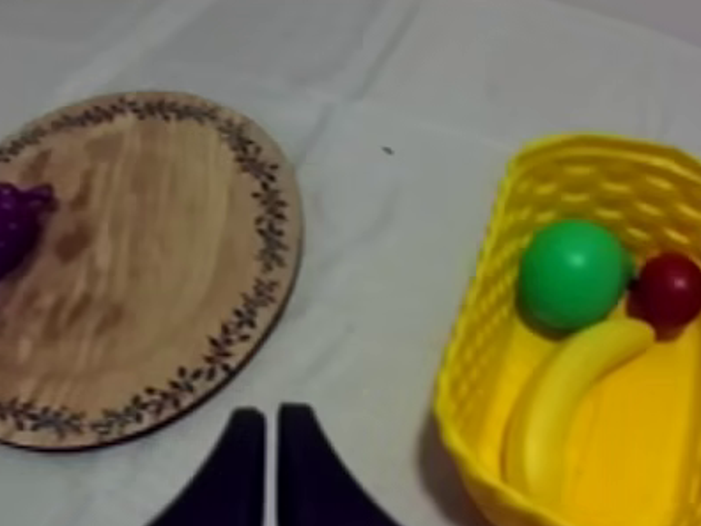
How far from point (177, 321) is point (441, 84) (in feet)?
0.943

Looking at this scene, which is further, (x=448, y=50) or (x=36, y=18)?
(x=36, y=18)

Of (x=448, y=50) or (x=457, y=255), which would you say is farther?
(x=448, y=50)

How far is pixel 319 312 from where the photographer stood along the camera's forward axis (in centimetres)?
43.5

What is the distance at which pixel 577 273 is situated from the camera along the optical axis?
0.379 m

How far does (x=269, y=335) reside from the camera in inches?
16.75

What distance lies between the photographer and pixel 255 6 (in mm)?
624

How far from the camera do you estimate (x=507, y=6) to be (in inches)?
24.14

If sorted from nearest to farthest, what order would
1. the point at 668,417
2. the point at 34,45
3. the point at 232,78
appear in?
the point at 668,417 → the point at 232,78 → the point at 34,45

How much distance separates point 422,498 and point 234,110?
336 mm

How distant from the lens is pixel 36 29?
634 mm

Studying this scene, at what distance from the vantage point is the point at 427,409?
396 millimetres

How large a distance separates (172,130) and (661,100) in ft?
1.345

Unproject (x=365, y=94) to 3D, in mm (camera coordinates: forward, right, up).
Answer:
(546, 13, 136)

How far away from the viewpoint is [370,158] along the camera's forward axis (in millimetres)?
506

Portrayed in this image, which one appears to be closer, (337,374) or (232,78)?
(337,374)

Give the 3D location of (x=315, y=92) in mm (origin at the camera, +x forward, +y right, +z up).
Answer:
(549, -27, 138)

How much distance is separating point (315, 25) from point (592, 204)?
1.060 ft

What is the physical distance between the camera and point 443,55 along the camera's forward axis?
0.571 m

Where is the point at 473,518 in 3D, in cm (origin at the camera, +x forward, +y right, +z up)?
(35.9, 7.0, -14.0)

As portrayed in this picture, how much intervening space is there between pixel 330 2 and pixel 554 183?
33.9 cm

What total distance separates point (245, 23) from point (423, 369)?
0.375 meters

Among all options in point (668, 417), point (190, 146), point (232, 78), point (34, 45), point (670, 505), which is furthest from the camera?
point (34, 45)
